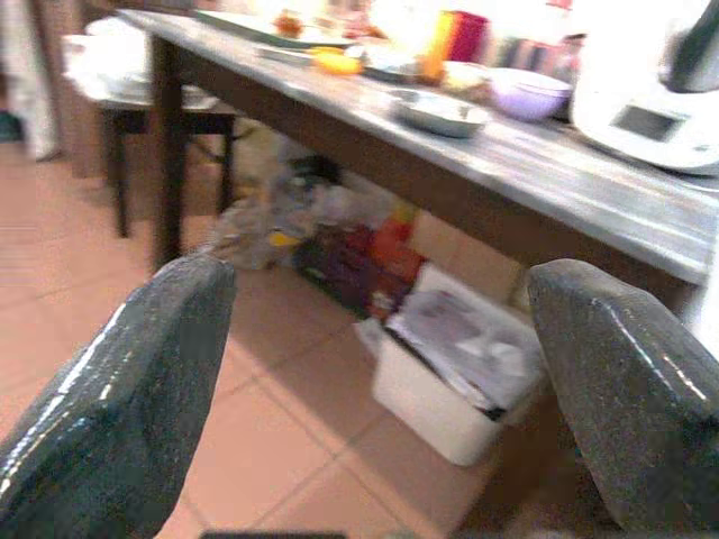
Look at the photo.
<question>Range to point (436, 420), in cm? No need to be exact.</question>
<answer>roughly 96 cm</answer>
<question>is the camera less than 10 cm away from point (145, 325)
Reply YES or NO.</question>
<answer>YES</answer>
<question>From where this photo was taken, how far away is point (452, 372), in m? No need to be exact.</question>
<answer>roughly 0.90 m</answer>
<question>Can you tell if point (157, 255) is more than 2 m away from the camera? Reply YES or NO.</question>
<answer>NO</answer>
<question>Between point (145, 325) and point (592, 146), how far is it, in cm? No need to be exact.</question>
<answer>roughly 91 cm</answer>
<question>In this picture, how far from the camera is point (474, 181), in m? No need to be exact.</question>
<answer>roughly 0.54 m</answer>
